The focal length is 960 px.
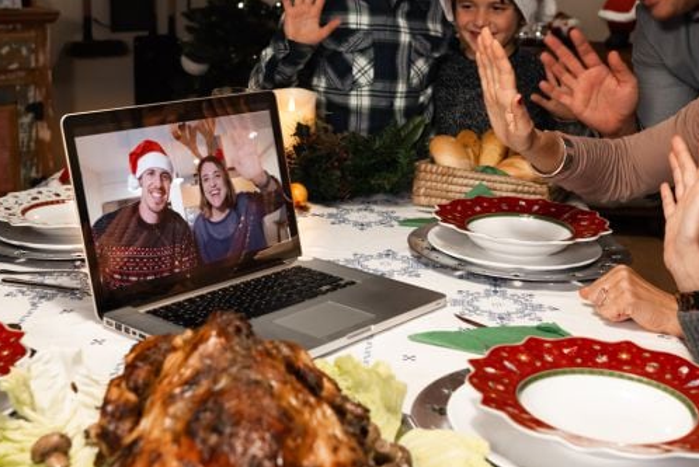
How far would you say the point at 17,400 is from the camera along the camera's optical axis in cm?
113

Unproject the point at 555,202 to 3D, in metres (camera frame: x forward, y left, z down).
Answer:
(2.23, -0.47, -0.07)

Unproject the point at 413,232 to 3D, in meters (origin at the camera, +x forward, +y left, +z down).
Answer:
(2.09, -0.14, 0.00)

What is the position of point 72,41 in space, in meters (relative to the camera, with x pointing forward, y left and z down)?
(5.79, 1.71, -1.18)

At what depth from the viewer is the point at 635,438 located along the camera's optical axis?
1162 mm

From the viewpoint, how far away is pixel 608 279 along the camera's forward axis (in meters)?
1.72

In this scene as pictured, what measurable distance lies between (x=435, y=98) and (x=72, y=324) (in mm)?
2205

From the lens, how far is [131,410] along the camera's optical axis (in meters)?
1.00

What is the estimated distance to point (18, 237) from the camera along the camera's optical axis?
185 centimetres

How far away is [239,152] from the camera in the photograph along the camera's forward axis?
1.68 metres

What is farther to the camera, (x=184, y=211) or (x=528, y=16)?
(x=528, y=16)

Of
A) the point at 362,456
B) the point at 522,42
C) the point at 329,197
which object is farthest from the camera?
the point at 522,42

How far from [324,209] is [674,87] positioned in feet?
4.51

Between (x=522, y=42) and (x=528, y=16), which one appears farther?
(x=522, y=42)

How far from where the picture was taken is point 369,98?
3465mm

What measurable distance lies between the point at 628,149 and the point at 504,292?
79 centimetres

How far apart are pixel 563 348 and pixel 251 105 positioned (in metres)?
0.72

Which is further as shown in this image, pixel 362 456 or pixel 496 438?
pixel 496 438

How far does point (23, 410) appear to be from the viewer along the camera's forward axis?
112 cm

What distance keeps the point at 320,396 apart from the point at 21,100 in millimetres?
4273

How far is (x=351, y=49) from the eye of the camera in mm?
3473

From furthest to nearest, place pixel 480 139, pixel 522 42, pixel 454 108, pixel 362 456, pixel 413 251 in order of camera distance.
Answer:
pixel 522 42 → pixel 454 108 → pixel 480 139 → pixel 413 251 → pixel 362 456

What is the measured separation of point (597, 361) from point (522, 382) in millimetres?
134
